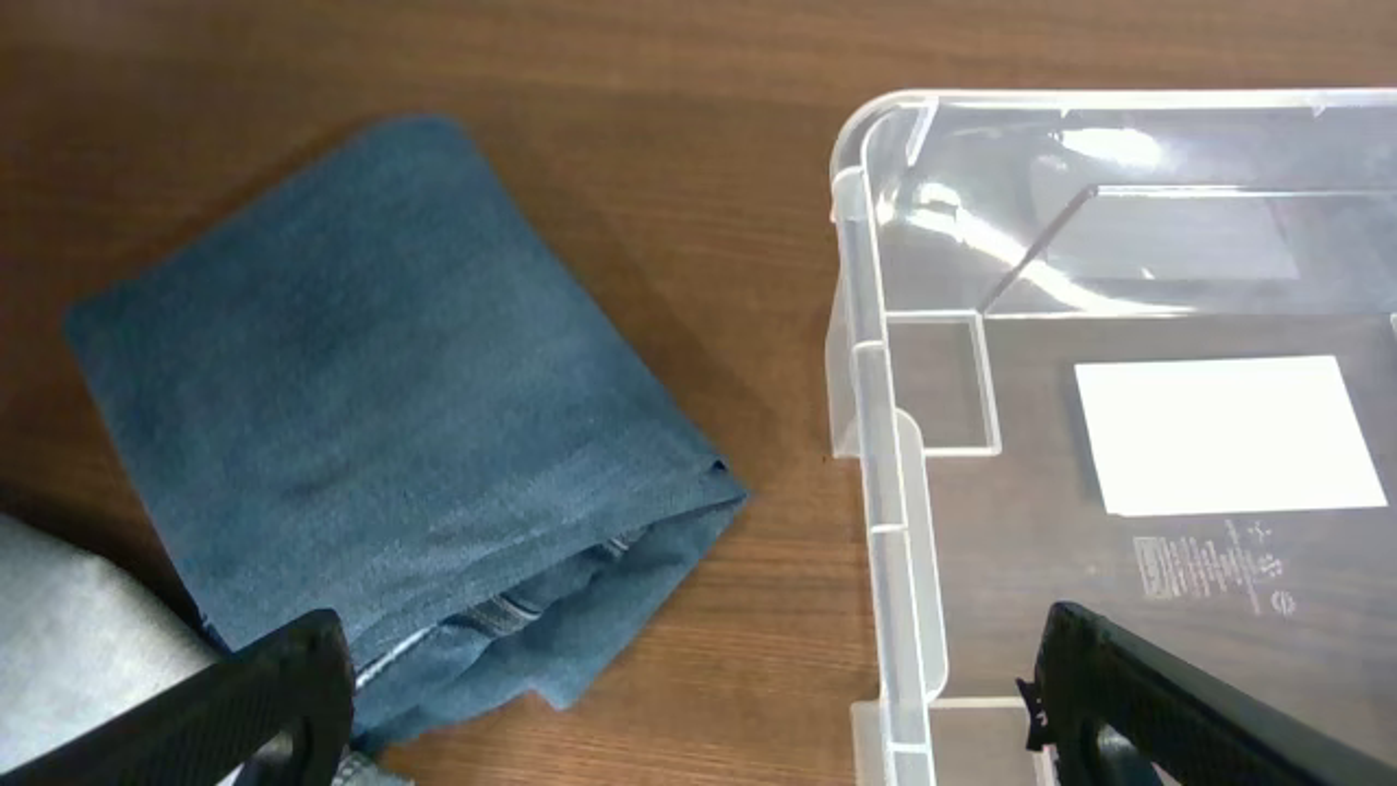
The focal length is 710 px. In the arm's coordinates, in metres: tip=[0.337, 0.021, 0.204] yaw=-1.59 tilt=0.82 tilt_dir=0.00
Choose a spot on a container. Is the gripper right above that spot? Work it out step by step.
Container: at (1083, 230)
Spot straight below the gripper: (703, 658)
Error right in the image ≈ 0.149 m
Error up in the image ≈ 0.160 m
Image right, in the arm's axes = (cos(yaw), sin(yaw)) = (cos(-1.59), sin(-1.59)) = (-0.019, -1.000)
Image up, in the arm's axes = (-sin(yaw), cos(yaw)) = (1.000, -0.019)
Move = error right · image right + error up · image up = 0.149 · (-0.019, -1.000) + 0.160 · (1.000, -0.019) = (0.157, -0.152) m
Target = tip + move = (0.337, 0.021) + (0.157, -0.152) = (0.494, -0.131) m
Length of the move = √(0.157² + (-0.152)²) = 0.219 m
Lined up (within 0.02 m)? 0.219 ≥ 0.02, so no
